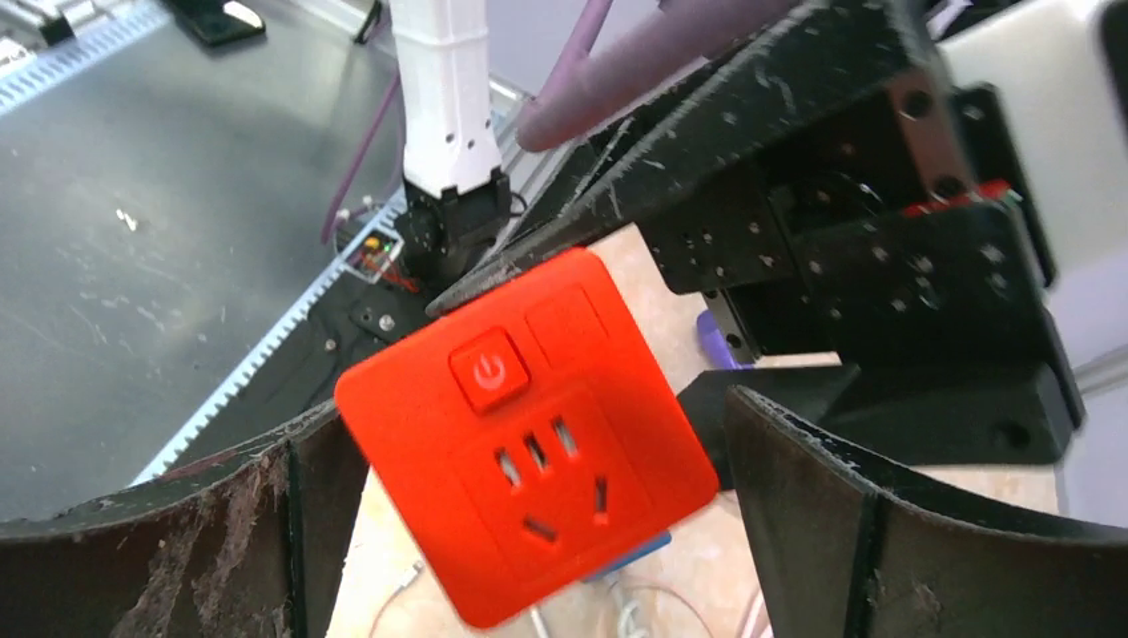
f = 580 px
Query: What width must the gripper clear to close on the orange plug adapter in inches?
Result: approximately 2.3 inches
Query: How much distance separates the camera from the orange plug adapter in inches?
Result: approximately 4.3 inches
